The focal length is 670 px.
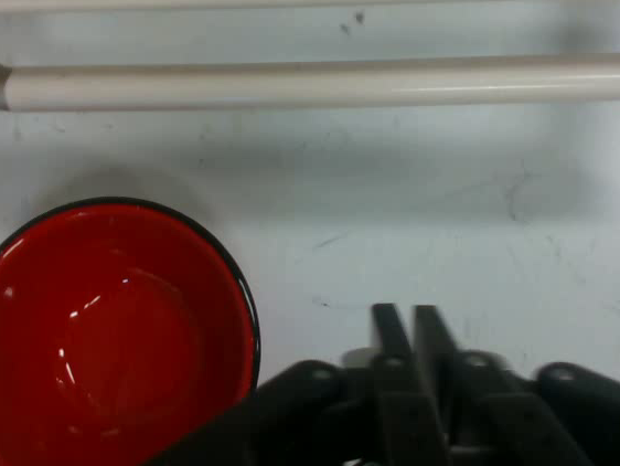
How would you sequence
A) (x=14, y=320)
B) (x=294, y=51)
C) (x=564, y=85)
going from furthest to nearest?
(x=294, y=51) > (x=14, y=320) > (x=564, y=85)

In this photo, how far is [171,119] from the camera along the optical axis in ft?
1.364

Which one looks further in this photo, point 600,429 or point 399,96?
point 399,96

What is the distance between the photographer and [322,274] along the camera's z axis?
398mm

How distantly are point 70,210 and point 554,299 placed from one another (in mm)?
272

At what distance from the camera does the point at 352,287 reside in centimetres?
39.6

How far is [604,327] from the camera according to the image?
1.274 feet

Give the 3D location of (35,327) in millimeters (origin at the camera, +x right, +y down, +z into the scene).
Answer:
(-150, 52, 367)

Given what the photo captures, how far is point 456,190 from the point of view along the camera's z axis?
40.3 cm

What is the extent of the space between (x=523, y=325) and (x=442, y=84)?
171 millimetres

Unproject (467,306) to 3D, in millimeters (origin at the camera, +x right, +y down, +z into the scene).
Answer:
(91, 43, 392)

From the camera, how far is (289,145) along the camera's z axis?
1.349 ft

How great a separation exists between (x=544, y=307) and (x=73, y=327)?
0.270 m

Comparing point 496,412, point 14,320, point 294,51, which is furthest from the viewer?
point 294,51

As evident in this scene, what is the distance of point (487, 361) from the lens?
0.138m

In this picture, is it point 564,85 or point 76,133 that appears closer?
point 564,85

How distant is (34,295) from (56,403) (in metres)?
0.062

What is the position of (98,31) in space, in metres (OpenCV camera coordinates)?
(-0.136, -0.130, 0.426)

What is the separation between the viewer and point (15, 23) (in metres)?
0.429

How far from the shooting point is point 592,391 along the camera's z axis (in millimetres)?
129

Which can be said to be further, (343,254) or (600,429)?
(343,254)

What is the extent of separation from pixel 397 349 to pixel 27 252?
0.259 m

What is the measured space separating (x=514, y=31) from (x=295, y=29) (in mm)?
136
